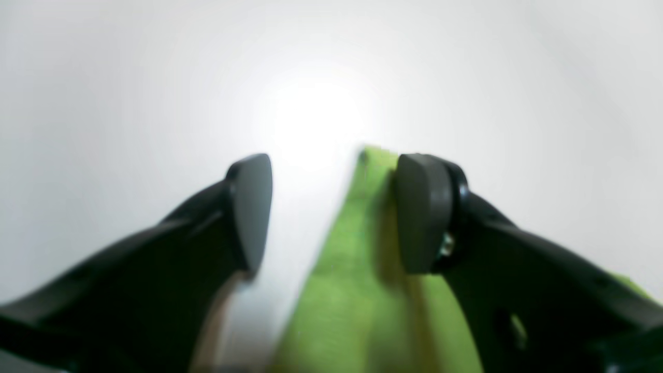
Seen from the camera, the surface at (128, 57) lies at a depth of 13.3 centimeters.
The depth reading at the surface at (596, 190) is 15.7 centimeters.
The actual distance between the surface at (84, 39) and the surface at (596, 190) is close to 27.7 centimeters.
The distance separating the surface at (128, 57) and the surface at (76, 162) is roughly 5.5 centimeters.
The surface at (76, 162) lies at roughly 11.9 centimeters from the camera.
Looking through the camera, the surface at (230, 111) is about 13.5 centimeters away.
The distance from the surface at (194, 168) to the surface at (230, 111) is 3.2 centimeters.
